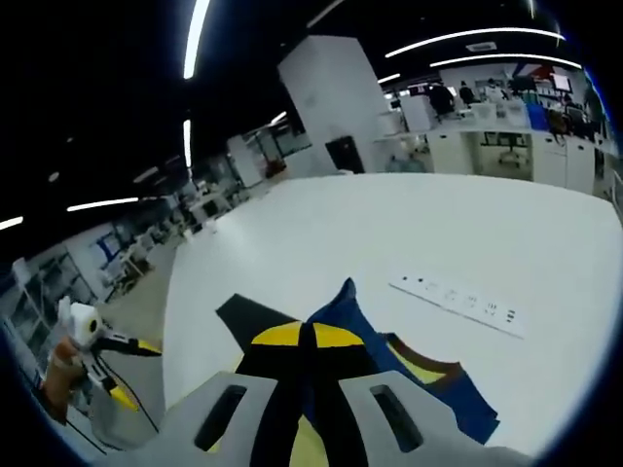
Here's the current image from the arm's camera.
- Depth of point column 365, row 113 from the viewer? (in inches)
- 100.6 inches
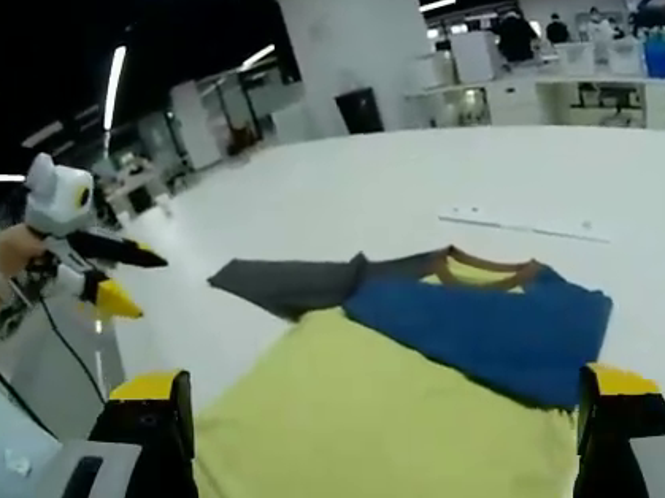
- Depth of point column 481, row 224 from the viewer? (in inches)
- 19.7 inches
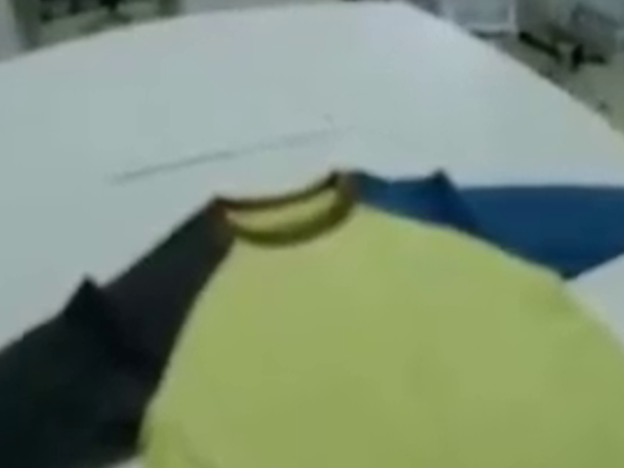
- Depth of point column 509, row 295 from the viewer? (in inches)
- 14.7 inches
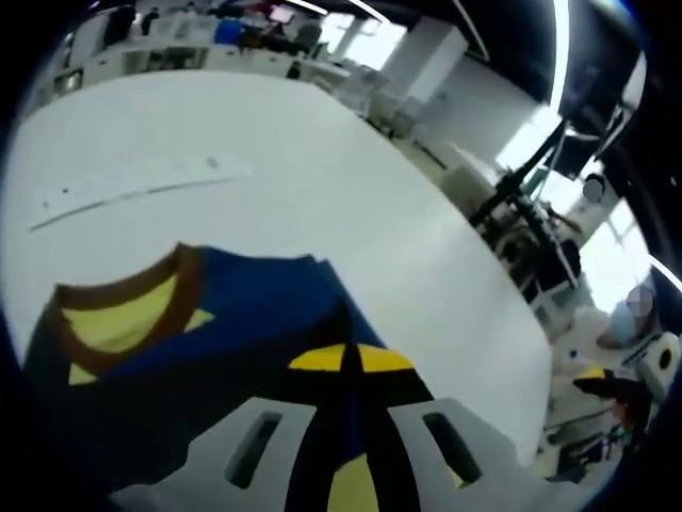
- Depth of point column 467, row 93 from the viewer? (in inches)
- 129.7 inches
